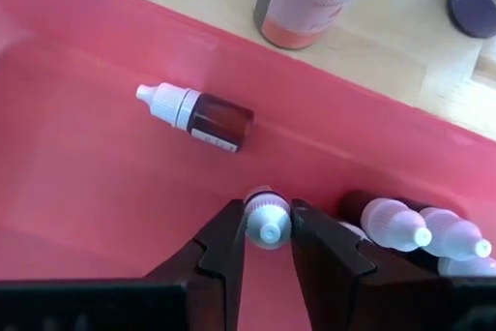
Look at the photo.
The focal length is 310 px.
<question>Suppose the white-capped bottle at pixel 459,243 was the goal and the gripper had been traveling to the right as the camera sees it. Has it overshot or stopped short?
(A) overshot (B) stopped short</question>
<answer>(B)</answer>
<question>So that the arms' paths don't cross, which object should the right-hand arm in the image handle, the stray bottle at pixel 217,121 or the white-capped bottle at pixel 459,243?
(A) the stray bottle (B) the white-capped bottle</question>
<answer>(B)</answer>
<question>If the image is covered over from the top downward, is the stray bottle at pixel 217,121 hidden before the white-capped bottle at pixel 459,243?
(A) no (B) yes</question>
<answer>(B)</answer>
